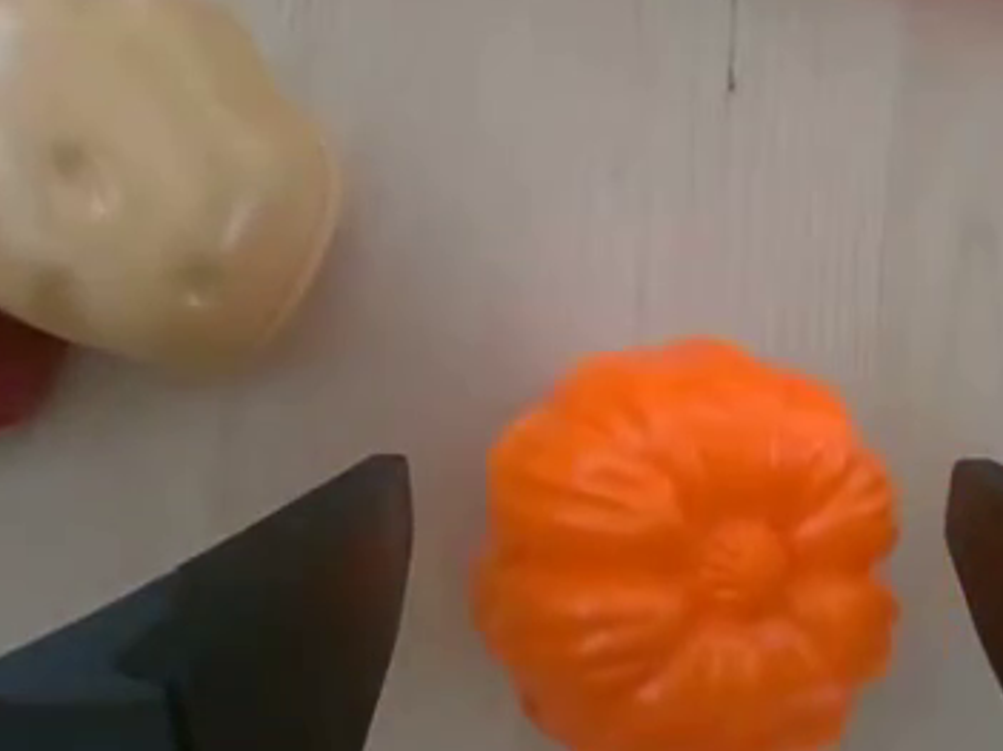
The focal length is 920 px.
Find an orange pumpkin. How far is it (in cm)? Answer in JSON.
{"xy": [687, 609], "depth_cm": 9.9}
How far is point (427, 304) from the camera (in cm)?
13.4
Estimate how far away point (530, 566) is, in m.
0.10
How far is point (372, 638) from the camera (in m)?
0.10
